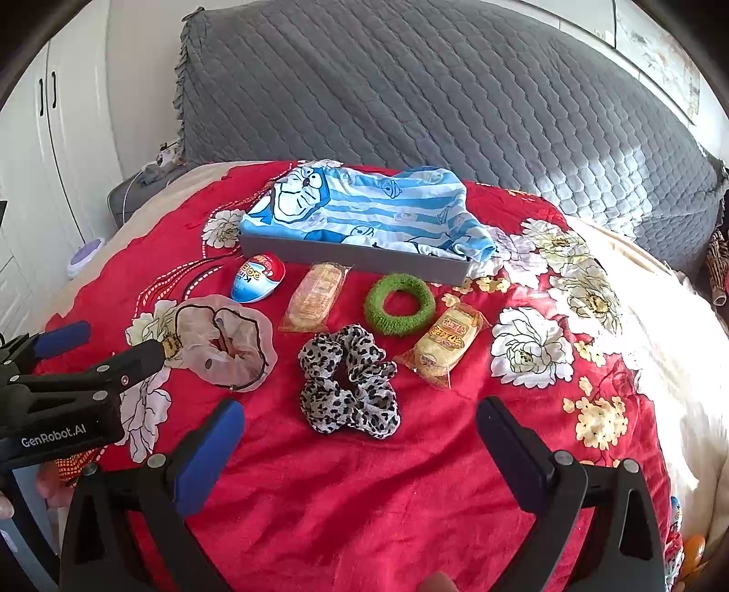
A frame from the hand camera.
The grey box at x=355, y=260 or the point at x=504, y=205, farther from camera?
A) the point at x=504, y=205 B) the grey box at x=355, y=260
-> A
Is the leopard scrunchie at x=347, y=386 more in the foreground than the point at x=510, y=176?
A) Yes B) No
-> A
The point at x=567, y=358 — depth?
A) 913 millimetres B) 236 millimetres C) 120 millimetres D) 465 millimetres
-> B
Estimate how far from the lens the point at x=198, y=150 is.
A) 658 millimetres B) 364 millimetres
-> A
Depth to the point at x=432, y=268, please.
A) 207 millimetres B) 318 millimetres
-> B
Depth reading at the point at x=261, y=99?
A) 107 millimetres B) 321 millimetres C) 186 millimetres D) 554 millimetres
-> D
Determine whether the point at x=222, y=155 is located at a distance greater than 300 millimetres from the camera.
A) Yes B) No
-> A
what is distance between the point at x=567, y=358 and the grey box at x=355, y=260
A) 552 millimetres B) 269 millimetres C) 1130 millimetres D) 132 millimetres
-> B
